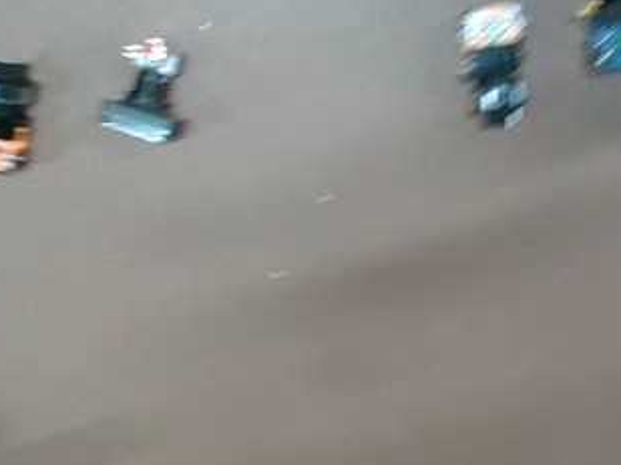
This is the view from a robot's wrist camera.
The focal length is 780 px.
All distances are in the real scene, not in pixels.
Q1. I'd like to know the distance between point [308, 262] and point [437, 15]. Round it.
A1. About 19 centimetres.

Q2. How far is point [437, 15] from me, looking through this camera? Round it.
A2. About 53 centimetres.

Q3. Estimate how far from the lens point [159, 260] is. Round it.
A3. About 58 centimetres.

Q4. What's the as-the-crow-flies distance from point [85, 47] to point [402, 395]? Round it.
A4. About 35 centimetres.

Q5. camera to point [308, 262] distance pls
Round it.
A5. About 58 centimetres.

Q6. What depth would a depth sensor at the camera report for point [33, 121]? Round it.
A6. About 56 centimetres.

